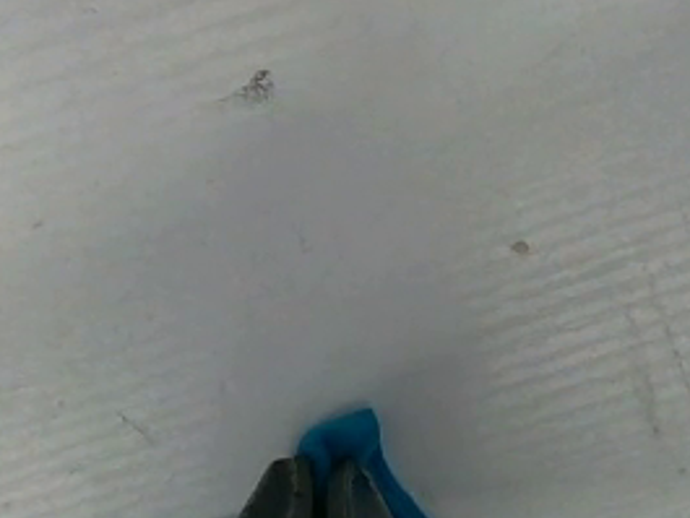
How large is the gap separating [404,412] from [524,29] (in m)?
0.055

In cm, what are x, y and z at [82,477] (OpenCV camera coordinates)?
(-4.0, 3.3, 15.1)

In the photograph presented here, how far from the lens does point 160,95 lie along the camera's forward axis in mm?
136

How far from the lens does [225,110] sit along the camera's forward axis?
0.137 metres

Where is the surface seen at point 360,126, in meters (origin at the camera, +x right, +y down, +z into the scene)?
(0.002, -0.017, 0.137)

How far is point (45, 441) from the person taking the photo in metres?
0.150

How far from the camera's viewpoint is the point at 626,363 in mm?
145

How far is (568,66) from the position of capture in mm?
134

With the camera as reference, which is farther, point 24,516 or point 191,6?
point 24,516

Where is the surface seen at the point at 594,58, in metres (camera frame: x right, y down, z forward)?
(0.032, -0.025, 0.134)

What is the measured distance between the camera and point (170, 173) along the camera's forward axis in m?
0.139

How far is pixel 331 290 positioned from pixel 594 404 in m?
0.042

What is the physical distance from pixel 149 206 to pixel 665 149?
69 millimetres

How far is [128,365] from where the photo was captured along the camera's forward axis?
0.146 meters

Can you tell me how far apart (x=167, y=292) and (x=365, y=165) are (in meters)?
0.033

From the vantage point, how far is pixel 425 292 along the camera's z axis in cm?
14.3

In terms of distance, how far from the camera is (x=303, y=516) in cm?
11.7

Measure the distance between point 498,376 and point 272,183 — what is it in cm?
4.2
